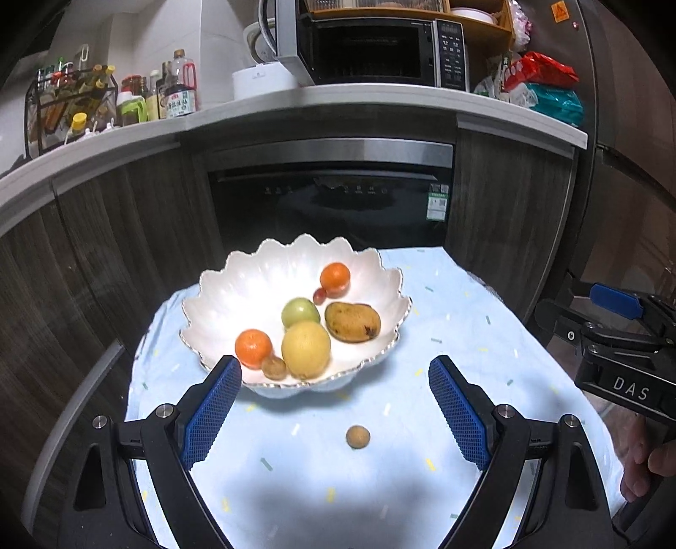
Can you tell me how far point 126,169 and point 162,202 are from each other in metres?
0.137

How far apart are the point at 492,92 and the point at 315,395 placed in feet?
3.002

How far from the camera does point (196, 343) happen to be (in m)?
0.257

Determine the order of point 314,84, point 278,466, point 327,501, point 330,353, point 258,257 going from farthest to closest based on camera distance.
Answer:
point 314,84, point 258,257, point 330,353, point 278,466, point 327,501

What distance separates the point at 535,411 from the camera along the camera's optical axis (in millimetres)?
205

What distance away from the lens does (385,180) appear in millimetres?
508

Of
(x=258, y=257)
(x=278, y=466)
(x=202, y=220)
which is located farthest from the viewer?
(x=202, y=220)

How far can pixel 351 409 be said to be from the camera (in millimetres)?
250

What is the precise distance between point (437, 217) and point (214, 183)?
1.806 feet

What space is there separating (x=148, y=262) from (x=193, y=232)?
176 millimetres

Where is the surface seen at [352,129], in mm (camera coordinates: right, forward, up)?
(36, 457, 323)

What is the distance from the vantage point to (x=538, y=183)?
1.371ft

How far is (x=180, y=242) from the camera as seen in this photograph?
1.856ft

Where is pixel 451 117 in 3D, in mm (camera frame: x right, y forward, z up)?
(232, 397, 340)

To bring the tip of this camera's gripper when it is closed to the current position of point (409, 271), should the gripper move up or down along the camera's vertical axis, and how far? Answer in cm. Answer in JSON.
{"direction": "up", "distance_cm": 6.3}

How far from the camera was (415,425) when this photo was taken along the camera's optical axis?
227 mm

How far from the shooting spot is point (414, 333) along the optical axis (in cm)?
33.2

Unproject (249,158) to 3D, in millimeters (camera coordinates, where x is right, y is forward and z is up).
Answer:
(-201, 529, 301)

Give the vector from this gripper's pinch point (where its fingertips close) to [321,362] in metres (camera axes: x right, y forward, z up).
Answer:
(-0.014, 0.133, -0.043)

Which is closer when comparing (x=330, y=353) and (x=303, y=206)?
(x=330, y=353)

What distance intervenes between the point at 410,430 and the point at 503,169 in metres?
0.530

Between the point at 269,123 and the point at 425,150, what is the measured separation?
13.29 inches

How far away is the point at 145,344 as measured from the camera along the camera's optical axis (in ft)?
1.003

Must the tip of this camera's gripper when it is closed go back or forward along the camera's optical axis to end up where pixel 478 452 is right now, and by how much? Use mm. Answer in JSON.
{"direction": "back", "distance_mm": 71}

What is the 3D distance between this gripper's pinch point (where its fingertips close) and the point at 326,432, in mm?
146

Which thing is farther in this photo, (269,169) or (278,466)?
(269,169)
